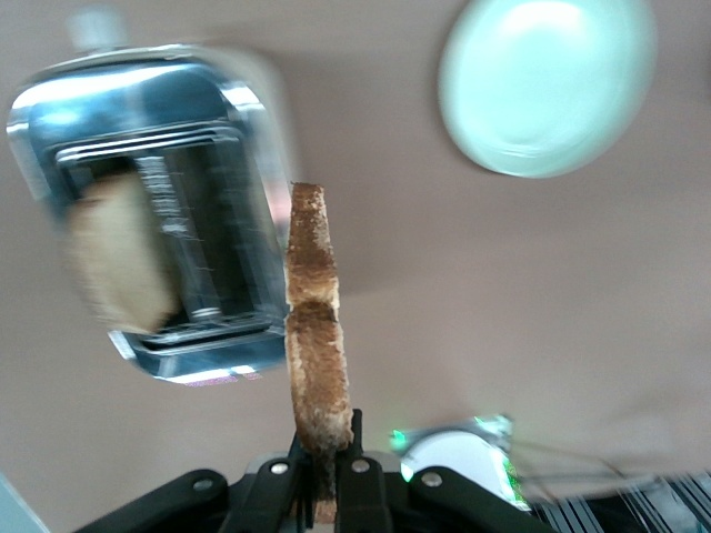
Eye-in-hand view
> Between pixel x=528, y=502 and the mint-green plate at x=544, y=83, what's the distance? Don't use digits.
seventy-four centimetres
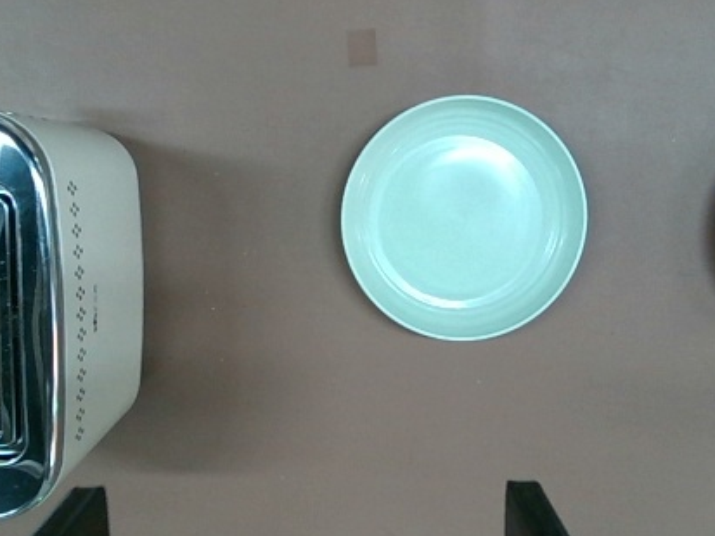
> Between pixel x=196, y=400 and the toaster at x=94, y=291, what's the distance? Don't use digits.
eighteen centimetres
